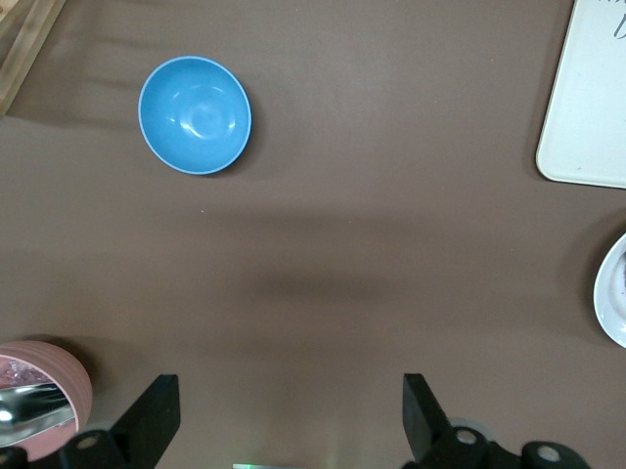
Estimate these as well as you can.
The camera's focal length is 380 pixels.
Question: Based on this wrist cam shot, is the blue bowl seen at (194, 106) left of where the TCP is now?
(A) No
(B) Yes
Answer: B

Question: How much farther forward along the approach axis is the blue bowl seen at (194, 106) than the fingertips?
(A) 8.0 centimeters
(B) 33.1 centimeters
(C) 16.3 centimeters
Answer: B

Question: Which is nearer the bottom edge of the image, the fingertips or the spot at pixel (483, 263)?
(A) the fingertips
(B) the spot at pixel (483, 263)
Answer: A

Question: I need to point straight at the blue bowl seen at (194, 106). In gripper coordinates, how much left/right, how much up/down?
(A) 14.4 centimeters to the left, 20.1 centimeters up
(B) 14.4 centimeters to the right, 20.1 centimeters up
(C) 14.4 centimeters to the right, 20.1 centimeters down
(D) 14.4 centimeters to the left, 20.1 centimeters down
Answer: A

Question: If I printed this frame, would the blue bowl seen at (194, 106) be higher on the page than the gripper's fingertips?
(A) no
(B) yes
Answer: B

